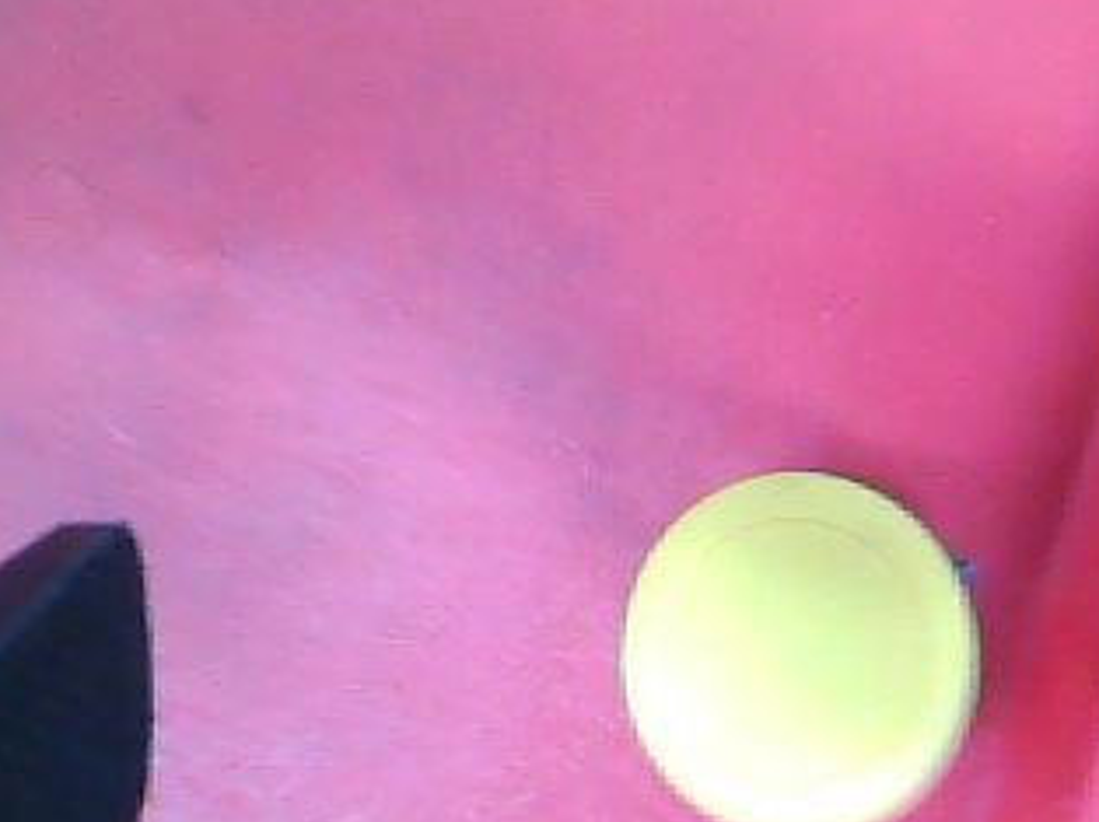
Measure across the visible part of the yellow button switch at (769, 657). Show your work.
True size ≈ 4.0 cm
Edges: (624, 657), (978, 657)
Apparent size = 978 - 624 = 354 px
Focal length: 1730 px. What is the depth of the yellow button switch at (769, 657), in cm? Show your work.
Depth = focal length * true size / apparent size = 1730 * 4.0 / 354 = 19.5 cm
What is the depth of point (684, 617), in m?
0.198
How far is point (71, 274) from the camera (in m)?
0.291
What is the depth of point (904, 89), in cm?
28.4
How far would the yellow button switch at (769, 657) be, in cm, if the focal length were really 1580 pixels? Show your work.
Depth = focal length * true size / apparent size = 1580 * 4.0 / 354 = 17.9 cm
